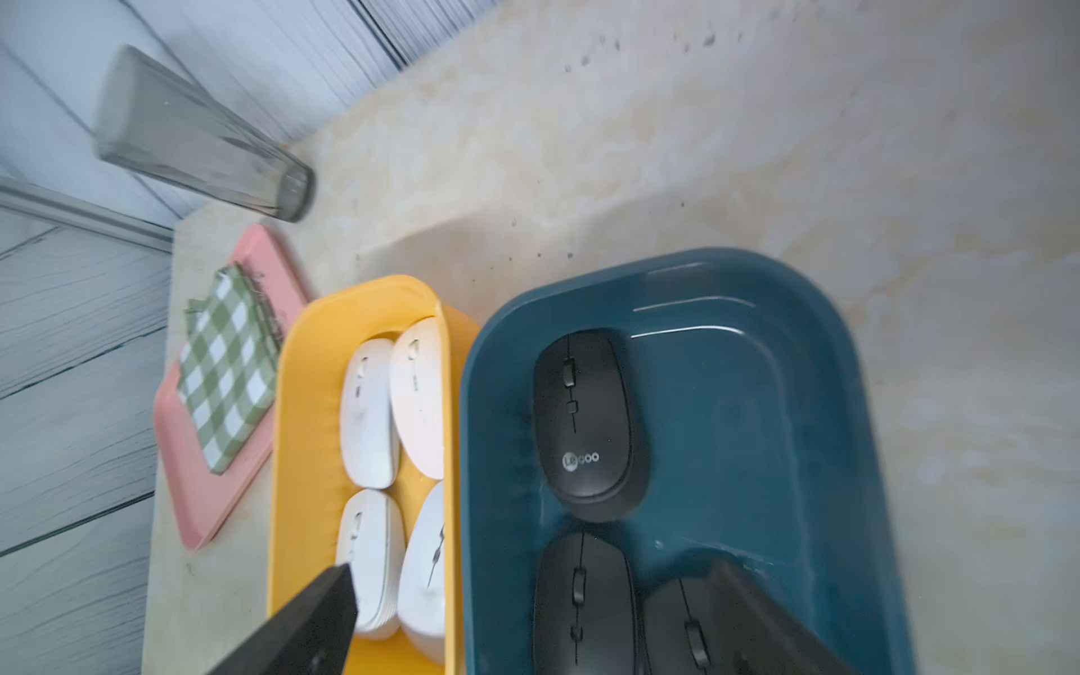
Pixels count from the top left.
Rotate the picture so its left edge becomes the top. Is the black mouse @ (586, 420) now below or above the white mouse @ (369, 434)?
Below.
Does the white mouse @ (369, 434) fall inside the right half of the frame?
No.
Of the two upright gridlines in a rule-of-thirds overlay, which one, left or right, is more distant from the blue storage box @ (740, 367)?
Left.
